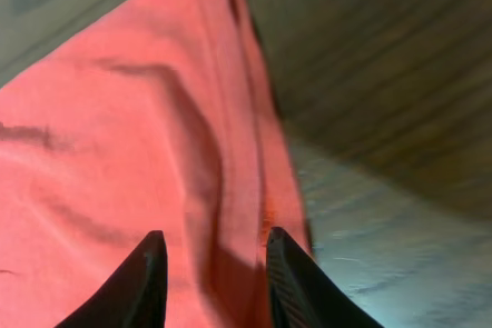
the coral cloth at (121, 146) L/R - Left
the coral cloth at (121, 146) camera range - 18.8 centimetres
